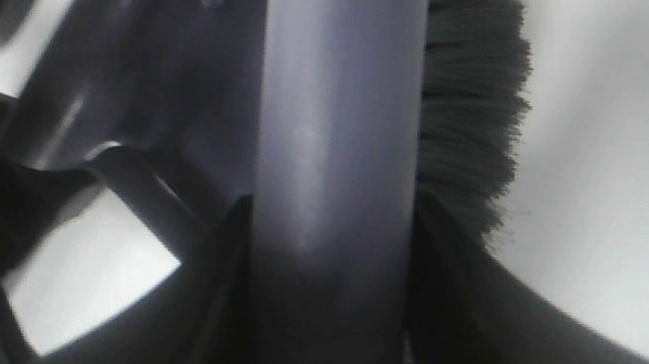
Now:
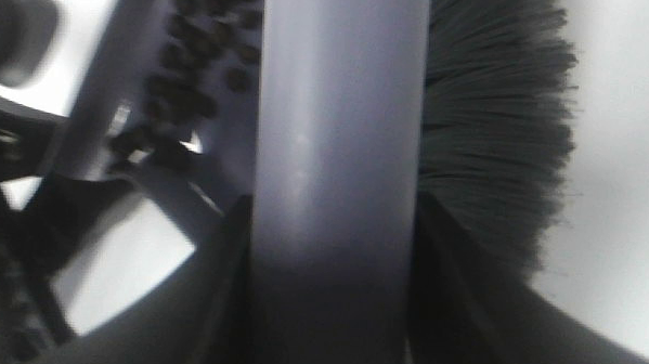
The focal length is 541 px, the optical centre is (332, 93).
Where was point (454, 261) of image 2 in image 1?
on the gripper
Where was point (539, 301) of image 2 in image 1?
on the gripper
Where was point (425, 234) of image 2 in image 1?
on the gripper
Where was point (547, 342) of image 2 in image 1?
on the gripper
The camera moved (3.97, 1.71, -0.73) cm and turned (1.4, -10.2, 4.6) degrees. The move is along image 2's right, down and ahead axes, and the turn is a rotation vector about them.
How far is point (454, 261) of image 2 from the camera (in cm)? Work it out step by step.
Same point in image 1: it moves with the camera, so can't triangulate
Estimated depth ~ 8.8 cm
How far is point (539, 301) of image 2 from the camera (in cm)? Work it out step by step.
Same point in image 1: it moves with the camera, so can't triangulate
Estimated depth ~ 7.8 cm
